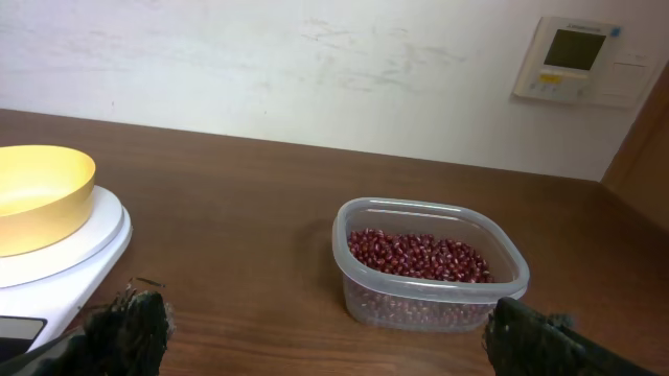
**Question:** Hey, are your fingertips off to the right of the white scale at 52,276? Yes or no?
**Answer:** yes

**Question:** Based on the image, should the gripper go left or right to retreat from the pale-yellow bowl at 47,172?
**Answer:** right

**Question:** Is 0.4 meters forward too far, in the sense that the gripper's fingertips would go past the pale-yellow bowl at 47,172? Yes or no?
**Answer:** yes

